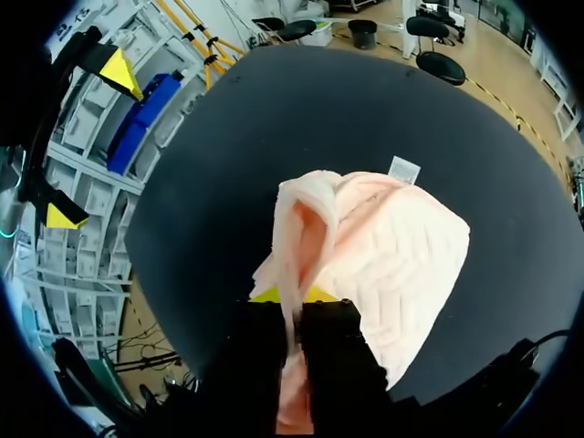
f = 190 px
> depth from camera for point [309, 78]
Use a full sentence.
The distance between the camera and point [309, 78] comes out to 0.280 meters.
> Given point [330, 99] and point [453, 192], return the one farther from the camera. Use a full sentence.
In terms of distance to the camera, between point [330, 99] and point [453, 192] the larger belongs to point [330, 99].
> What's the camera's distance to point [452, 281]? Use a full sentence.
Seen from the camera, point [452, 281] lies at a depth of 0.149 meters.
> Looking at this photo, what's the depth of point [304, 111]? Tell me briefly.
Point [304, 111] sits 0.263 meters from the camera.
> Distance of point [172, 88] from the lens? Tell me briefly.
Point [172, 88] sits 1.127 meters from the camera.
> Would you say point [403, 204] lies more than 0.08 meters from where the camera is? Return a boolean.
True
